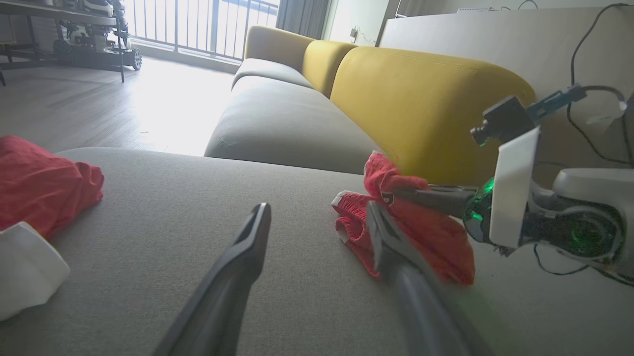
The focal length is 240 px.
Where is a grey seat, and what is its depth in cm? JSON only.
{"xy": [283, 126], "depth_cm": 71.5}
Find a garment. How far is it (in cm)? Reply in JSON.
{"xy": [437, 234], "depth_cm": 27.3}
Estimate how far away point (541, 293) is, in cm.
32.2
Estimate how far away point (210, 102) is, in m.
2.019
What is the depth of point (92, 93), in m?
1.566
